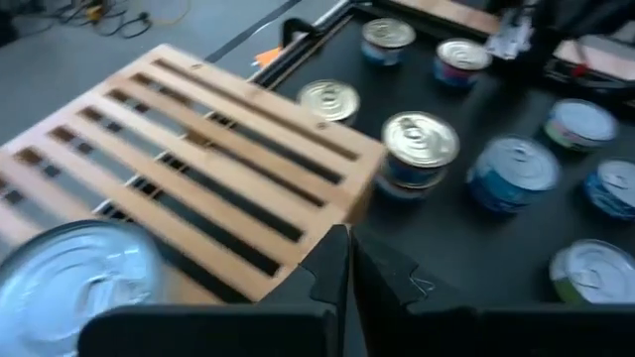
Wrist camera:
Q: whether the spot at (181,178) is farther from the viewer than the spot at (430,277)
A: Yep.
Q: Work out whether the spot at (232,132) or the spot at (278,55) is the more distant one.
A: The spot at (278,55).
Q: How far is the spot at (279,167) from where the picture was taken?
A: Roughly 24.3 centimeters.
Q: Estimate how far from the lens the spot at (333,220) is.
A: Roughly 22.0 centimeters.
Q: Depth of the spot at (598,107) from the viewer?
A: Roughly 53.8 centimeters.
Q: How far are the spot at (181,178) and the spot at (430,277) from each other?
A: Roughly 20.8 centimeters.
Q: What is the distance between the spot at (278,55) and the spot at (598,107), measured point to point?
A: Roughly 55.4 centimeters.
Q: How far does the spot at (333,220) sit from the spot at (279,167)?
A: Roughly 5.9 centimeters.
